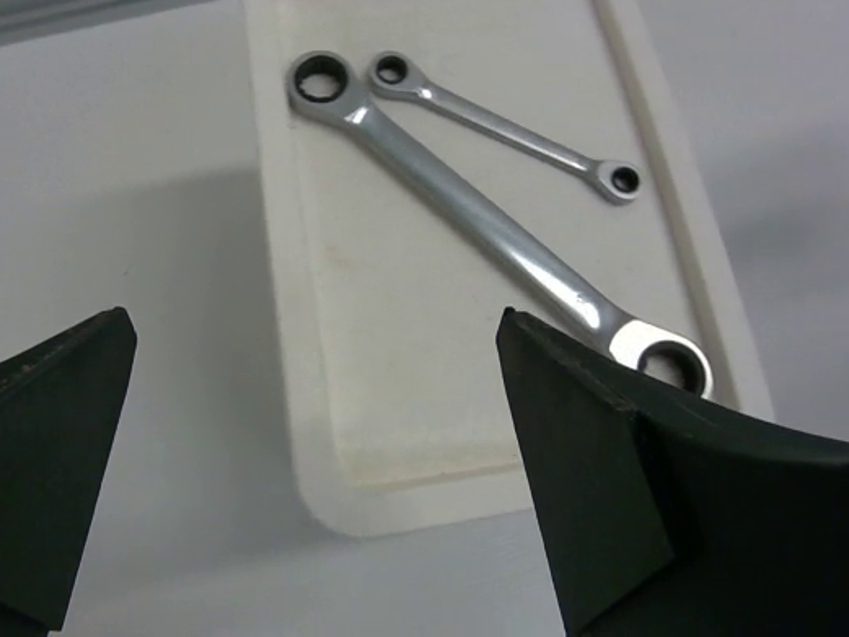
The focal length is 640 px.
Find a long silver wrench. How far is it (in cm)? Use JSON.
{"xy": [326, 92], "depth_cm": 30.3}
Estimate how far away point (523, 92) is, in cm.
30.7
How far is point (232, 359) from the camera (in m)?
0.497
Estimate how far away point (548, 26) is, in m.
0.319
